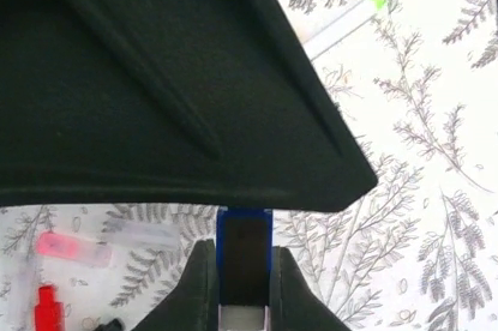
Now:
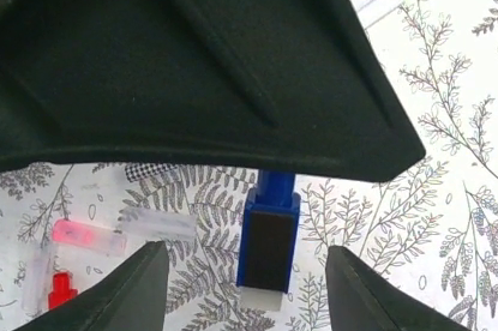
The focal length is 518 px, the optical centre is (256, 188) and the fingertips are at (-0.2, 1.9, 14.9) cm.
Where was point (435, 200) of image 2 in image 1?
[412, 205]
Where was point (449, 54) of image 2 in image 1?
[421, 63]
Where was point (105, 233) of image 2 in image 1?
[89, 245]
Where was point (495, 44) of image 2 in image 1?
[464, 53]
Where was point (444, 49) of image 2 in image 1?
[416, 59]
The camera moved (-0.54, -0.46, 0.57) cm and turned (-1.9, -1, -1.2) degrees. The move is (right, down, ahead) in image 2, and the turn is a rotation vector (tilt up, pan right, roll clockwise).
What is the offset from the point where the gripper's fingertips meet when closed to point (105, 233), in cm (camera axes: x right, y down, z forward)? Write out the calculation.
In image 1: (89, 245)
Lens distortion: small
Without the rotation = (89, 245) rotated by (1.9, 1, 1.2) degrees = (98, 224)
Disparity in y = 224 - 233 = -9 px, too small to triangulate
Estimated depth ≈ 28.1 cm
Right of the camera = (x - centre x) · depth / focal length = (105 - 256) · 28.1 / 518 = -8.2 cm
Down from the camera = (y - centre y) · depth / focal length = (233 - 188) · 28.1 / 518 = 2.4 cm
From the fingertips = (right, down, depth) - fingertips = (-8.2, 2.4, 28.1) - (-0.2, 1.9, 14.9) = (-8.0, 0.5, 13.2) cm
Is that point where the fingertips would close? no
